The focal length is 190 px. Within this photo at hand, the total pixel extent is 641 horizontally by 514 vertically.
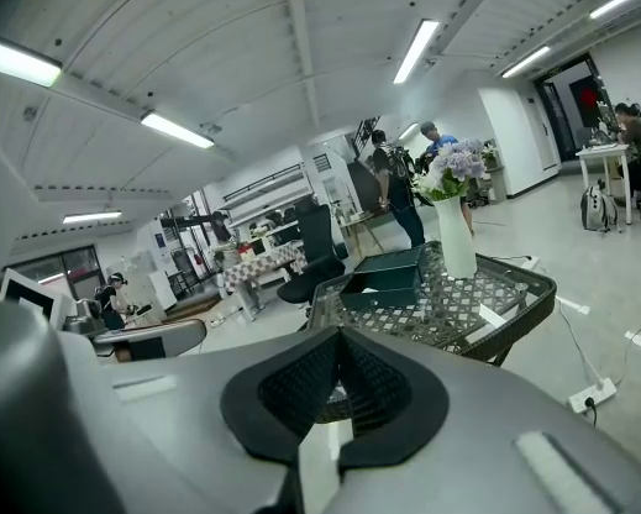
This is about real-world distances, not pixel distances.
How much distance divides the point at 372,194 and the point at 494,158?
4.28 m

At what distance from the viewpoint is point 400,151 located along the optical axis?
1.83 metres

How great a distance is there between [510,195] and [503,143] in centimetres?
108.3

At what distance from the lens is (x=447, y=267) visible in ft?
1.59

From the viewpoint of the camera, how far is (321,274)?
1595 mm

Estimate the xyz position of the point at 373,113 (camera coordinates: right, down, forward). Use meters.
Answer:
(1.061, -3.030, 3.162)

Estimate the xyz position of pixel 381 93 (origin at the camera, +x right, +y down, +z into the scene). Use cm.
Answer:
(112.2, -322.2, 275.3)

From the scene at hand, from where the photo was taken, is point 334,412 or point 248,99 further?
point 248,99

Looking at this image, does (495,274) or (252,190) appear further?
(252,190)

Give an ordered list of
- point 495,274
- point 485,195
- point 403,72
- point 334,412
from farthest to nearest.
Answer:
point 485,195, point 403,72, point 495,274, point 334,412

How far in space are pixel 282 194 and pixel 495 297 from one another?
12.431 ft

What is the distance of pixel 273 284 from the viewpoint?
12.465 ft

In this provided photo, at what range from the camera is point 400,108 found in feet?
9.90

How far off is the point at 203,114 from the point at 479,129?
16.412 feet

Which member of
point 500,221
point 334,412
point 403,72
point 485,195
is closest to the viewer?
point 334,412

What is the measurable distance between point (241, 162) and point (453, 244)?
4.40 metres

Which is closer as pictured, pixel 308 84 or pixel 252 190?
pixel 308 84

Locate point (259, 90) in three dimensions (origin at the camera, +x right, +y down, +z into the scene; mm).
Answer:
(-901, -2237, 1963)

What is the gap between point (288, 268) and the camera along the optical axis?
185.6 cm

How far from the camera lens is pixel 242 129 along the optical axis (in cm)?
275.7

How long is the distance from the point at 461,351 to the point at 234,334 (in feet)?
8.62

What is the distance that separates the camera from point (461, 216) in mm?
412

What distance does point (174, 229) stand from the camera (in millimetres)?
5940
